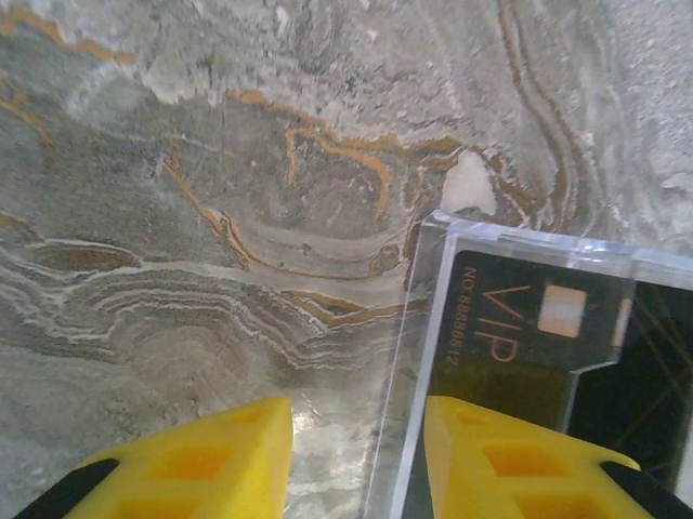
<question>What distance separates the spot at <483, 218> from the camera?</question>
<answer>The camera is 124 millimetres from the spot at <483, 218>.</answer>
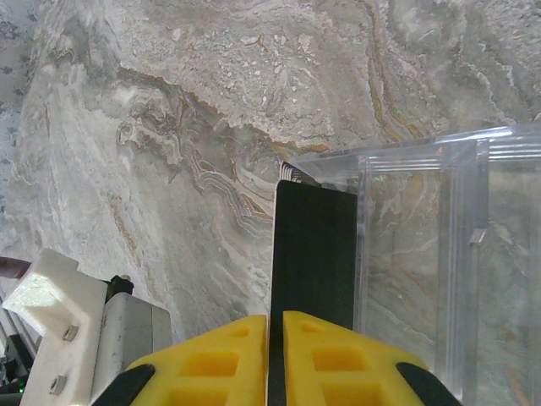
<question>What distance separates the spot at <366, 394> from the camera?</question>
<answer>The camera is 59 millimetres from the spot at <366, 394>.</answer>
